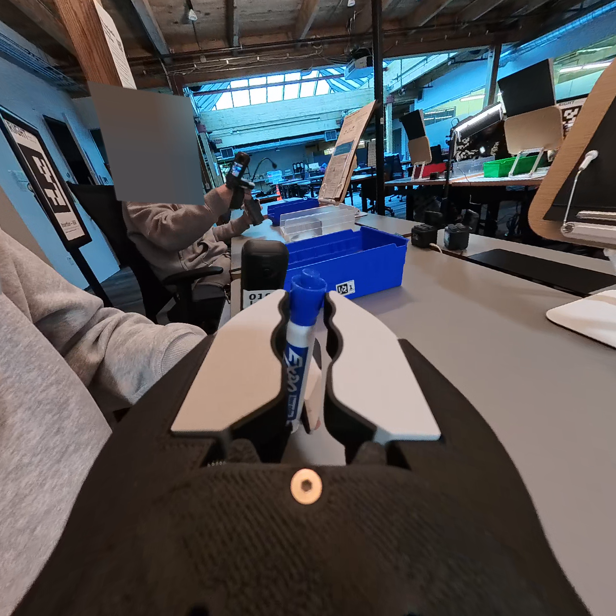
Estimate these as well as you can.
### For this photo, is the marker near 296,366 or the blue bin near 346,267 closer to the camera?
Checking the marker near 296,366 against the blue bin near 346,267, the one with less depth is the marker.

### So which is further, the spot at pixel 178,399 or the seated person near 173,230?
Of the spot at pixel 178,399 and the seated person near 173,230, the one sitting further away is the seated person near 173,230.

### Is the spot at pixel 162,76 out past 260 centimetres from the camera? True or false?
True.

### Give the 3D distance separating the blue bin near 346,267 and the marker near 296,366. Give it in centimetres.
Measured point to point, the blue bin near 346,267 and the marker near 296,366 are 38.0 centimetres apart.

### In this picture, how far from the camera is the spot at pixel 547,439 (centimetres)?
Looking through the camera, the spot at pixel 547,439 is about 24.1 centimetres away.

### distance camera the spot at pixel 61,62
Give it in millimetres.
The spot at pixel 61,62 lies at roughly 4201 millimetres from the camera.

